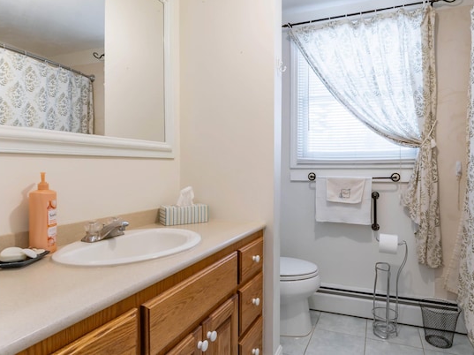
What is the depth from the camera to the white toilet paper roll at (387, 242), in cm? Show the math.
Edge pixels: (388, 234), (388, 253)
True size across the line of sight ≈ 12.5 cm
Size in the image = 253 - 234 = 19 px
Focal length ≈ 290 px
Distance from the camera = focal length · true size / size in the image = 290 · 12.5 / 19 = 190.8 cm
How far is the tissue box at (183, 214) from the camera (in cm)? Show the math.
Edge pixels: (157, 216), (208, 213)
True size across the line of sight ≈ 24.3 cm
Size in the image = √((208 - 157)² + (216 - 213)²) = 51 px
Distance from the camera = focal length · true size / size in the image = 290 · 24.3 / 51 = 138.2 cm
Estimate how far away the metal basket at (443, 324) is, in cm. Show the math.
Edge pixels: (440, 307), (440, 348)
True size across the line of sight ≈ 27.1 cm
Size in the image = 348 - 307 = 41 px
Distance from the camera = focal length · true size / size in the image = 290 · 27.1 / 41 = 191.7 cm
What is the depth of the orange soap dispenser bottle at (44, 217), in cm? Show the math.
Edge pixels: (42, 172), (42, 249)
True size across the line of sight ≈ 24.1 cm
Size in the image = 249 - 172 = 77 px
Distance from the camera = focal length · true size / size in the image = 290 · 24.1 / 77 = 90.8 cm
